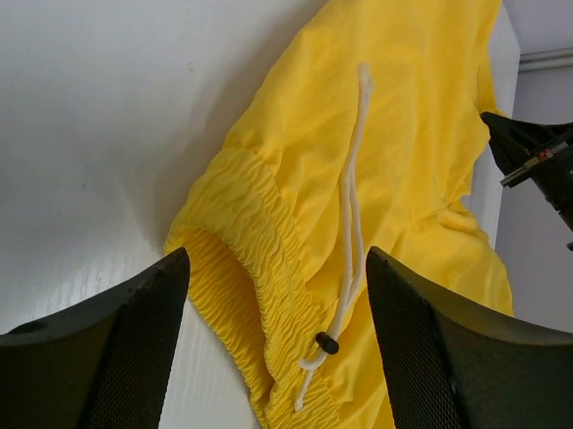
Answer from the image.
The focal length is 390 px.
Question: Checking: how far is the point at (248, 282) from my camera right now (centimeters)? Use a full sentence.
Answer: The camera is separated from the point at (248, 282) by 19.2 cm.

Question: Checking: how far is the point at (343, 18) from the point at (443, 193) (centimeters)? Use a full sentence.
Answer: A straight line from the point at (343, 18) to the point at (443, 193) would be 24.4 cm long.

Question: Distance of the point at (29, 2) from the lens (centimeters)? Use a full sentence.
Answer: The z-distance from the camera to the point at (29, 2) is 12.4 cm.

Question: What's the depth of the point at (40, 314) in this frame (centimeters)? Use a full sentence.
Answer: From the viewpoint of this photo, the point at (40, 314) is 13.6 cm away.

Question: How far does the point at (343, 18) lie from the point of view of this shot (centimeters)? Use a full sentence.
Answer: In camera coordinates, the point at (343, 18) has a depth of 23.3 cm.

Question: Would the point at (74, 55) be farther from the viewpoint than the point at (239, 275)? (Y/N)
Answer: N

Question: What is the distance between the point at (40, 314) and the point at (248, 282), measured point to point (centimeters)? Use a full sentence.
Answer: The distance from the point at (40, 314) to the point at (248, 282) is 8.9 cm.

